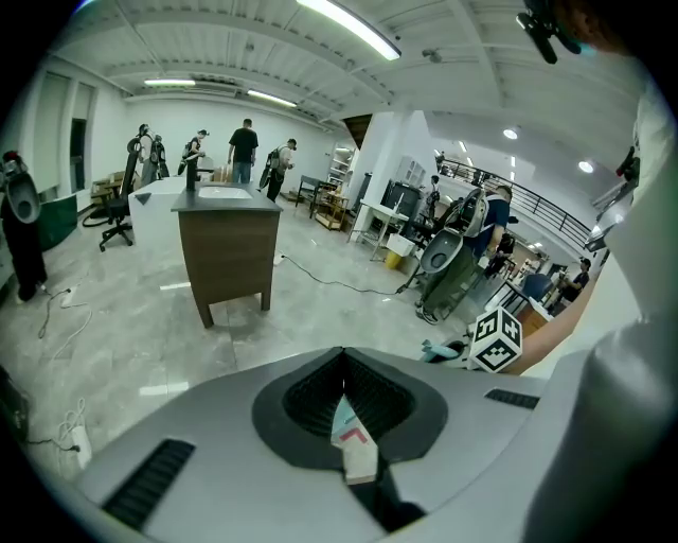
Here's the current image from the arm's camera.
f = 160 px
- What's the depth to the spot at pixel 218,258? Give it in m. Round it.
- 0.7 metres
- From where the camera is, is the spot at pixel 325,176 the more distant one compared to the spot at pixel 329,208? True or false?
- true
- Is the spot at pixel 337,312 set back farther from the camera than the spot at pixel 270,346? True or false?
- true
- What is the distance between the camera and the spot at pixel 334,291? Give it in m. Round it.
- 1.5 metres
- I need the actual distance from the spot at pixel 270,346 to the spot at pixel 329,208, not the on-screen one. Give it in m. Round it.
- 3.2 metres
